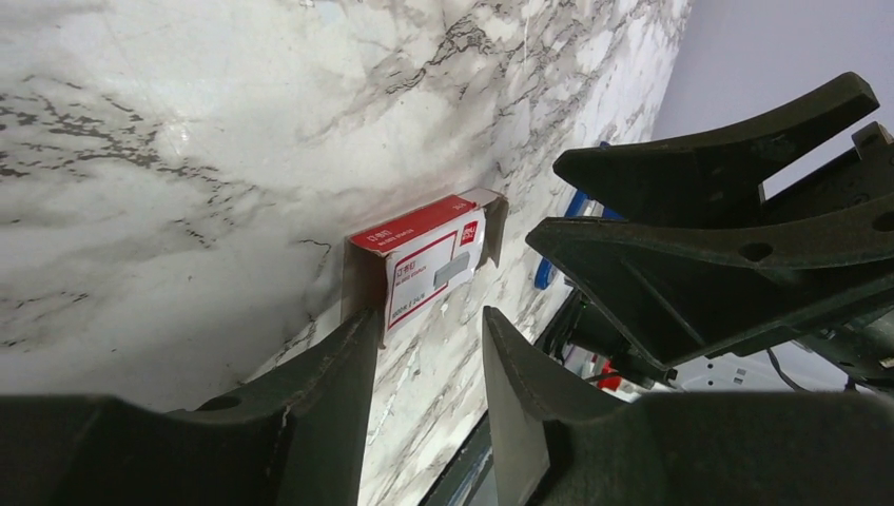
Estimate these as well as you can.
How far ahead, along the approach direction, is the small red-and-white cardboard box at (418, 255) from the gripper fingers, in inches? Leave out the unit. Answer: 0.9
